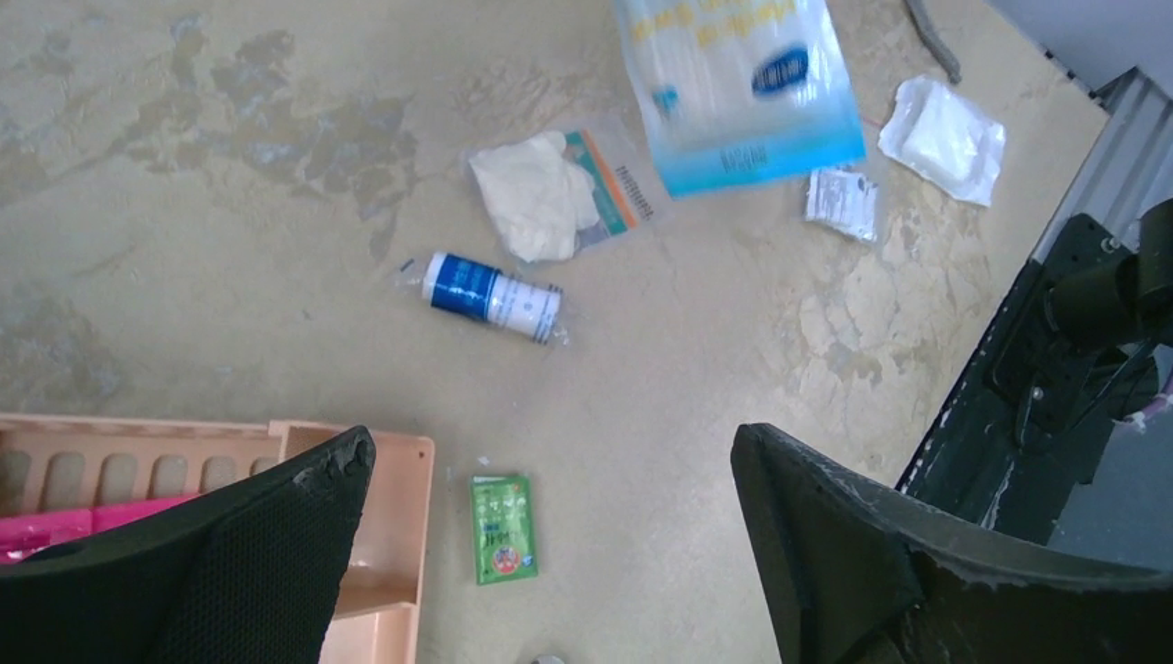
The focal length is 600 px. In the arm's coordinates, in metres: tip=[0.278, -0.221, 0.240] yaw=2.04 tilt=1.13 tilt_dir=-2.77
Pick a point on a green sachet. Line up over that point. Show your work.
Green sachet: at (502, 527)
Where the gripper would land: (506, 482)
Error right in the image ≈ -0.001 m
Error up in the image ≈ -0.025 m
Image right, in the arm's axes = (cos(yaw), sin(yaw)) = (cos(2.04), sin(2.04)) = (-0.452, 0.892)
Image up, in the arm's axes = (-sin(yaw), cos(yaw)) = (-0.892, -0.452)
Move = error right × image right + error up × image up = -0.001 × (-0.452, 0.892) + (-0.025) × (-0.892, -0.452) = (0.023, 0.010) m
Target = tip + move = (0.278, -0.221) + (0.023, 0.010) = (0.301, -0.211) m
Length of the move = √(0.023² + 0.010²) = 0.025 m
Lined up before the move (within 0.02 m)? 0.025 ≥ 0.02, so no
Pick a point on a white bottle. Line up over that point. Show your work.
White bottle: at (493, 295)
Where the gripper would land: (506, 482)
Error right in the image ≈ -0.014 m
Error up in the image ≈ 0.107 m
Image right, in the arm's axes = (cos(yaw), sin(yaw)) = (cos(2.04), sin(2.04)) = (-0.452, 0.892)
Image up, in the arm's axes = (-sin(yaw), cos(yaw)) = (-0.892, -0.452)
Move = error right × image right + error up × image up = -0.014 × (-0.452, 0.892) + 0.107 × (-0.892, -0.452) = (-0.089, -0.061) m
Target = tip + move = (0.278, -0.221) + (-0.089, -0.061) = (0.189, -0.282) m
Length of the move = √((-0.089)² + (-0.061)²) = 0.108 m
Lined up before the move (within 0.02 m)? 0.108 ≥ 0.02, so no
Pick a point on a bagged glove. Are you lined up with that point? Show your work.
Bagged glove: at (547, 199)
Where the gripper would land: (506, 482)
Error right in the image ≈ 0.018 m
Error up in the image ≈ 0.181 m
Image right, in the arm's axes = (cos(yaw), sin(yaw)) = (cos(2.04), sin(2.04)) = (-0.452, 0.892)
Image up, in the arm's axes = (-sin(yaw), cos(yaw)) = (-0.892, -0.452)
Move = error right × image right + error up × image up = 0.018 × (-0.452, 0.892) + 0.181 × (-0.892, -0.452) = (-0.170, -0.066) m
Target = tip + move = (0.278, -0.221) + (-0.170, -0.066) = (0.108, -0.287) m
Length of the move = √((-0.170)² + (-0.066)²) = 0.182 m
Lined up (within 0.02 m)? 0.182 ≥ 0.02, so no
